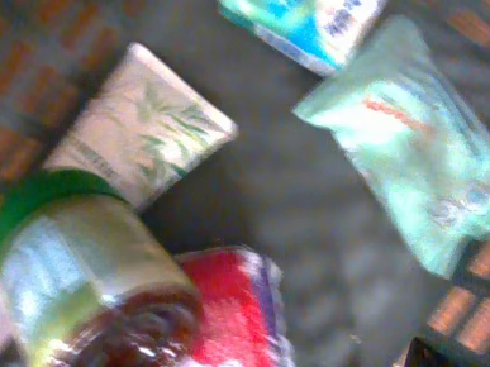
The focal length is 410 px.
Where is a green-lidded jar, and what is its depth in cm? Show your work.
Location: (100, 291)
Opposite edges: (19, 336), (149, 233)
Span in pixels = sqrt((149 - 19)^2 + (336 - 233)^2) = 166 px
True span: about 5.9 cm
Distance from the camera = focal length * true span / span in pixels = 410 * 5.9 / 166 = 14.6 cm
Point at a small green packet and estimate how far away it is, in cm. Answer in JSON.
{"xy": [452, 187], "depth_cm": 19.8}
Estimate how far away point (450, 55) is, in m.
0.23
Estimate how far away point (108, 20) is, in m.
0.21
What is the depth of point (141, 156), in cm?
22.1
